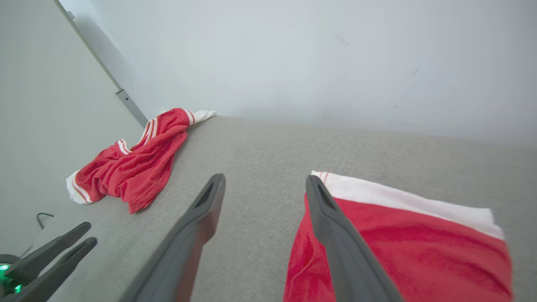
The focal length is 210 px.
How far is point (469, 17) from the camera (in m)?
0.341
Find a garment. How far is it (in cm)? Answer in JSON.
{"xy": [127, 172], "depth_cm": 35.0}
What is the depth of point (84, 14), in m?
0.886
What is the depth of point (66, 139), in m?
0.844
